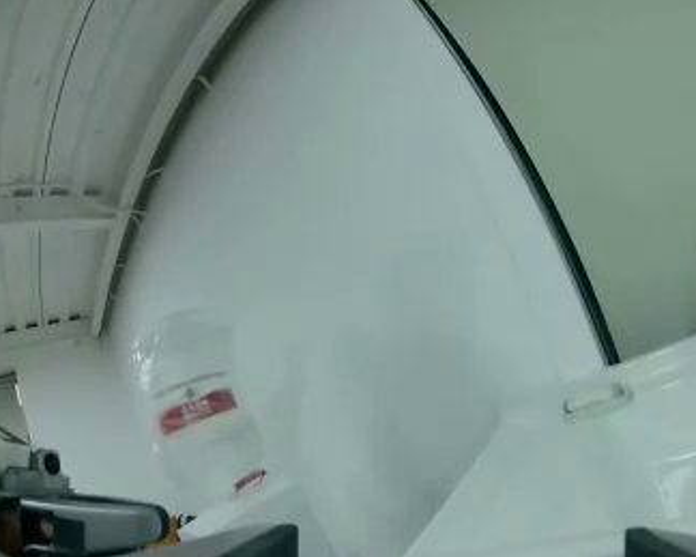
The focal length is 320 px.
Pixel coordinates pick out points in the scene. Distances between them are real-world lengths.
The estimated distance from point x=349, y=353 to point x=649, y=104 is 1.083m.
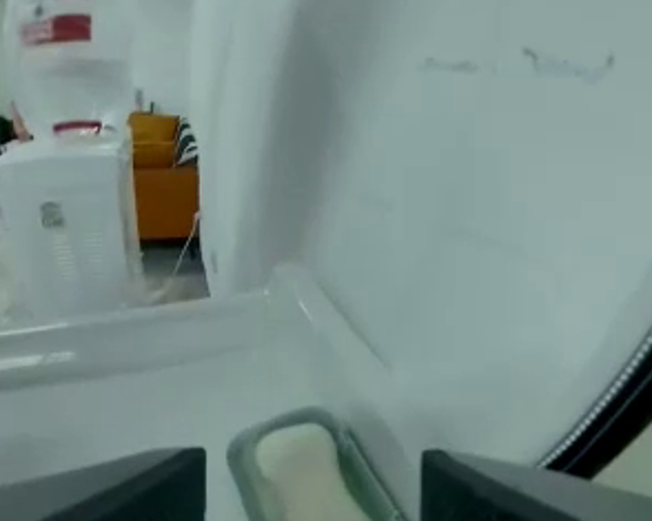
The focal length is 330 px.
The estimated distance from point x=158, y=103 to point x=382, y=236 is 2.805m.
